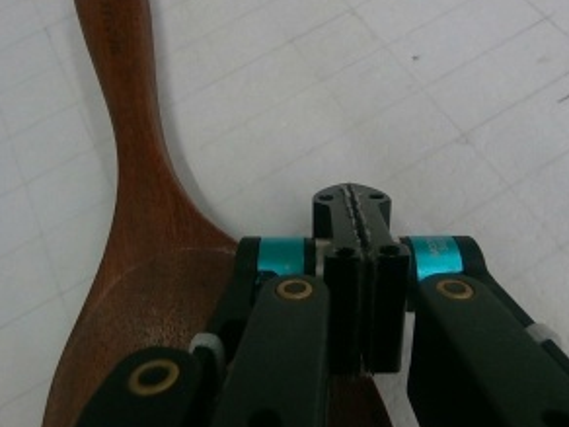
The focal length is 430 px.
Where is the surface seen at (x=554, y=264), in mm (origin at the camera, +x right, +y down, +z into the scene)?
(67, 13, 102)

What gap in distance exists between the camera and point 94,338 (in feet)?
0.300

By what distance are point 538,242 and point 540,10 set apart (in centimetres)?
7.8

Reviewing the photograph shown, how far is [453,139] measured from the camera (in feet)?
0.386

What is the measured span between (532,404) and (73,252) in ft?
0.383

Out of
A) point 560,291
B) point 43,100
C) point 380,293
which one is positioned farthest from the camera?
point 43,100

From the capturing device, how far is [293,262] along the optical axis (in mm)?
77

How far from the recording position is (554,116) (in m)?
0.116

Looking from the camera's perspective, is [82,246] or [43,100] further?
[43,100]

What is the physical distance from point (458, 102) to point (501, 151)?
0.063 feet

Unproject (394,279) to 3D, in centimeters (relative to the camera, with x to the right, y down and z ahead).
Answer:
(1.9, 1.1, 7.1)

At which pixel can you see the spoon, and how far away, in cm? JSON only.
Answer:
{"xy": [145, 256], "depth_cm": 9.7}

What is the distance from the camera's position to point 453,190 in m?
0.112

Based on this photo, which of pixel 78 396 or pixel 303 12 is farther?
pixel 303 12

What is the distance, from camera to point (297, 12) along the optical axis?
142 millimetres

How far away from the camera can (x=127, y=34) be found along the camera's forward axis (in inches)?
5.06

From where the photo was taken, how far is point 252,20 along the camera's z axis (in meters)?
0.144

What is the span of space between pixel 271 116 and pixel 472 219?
0.065 meters
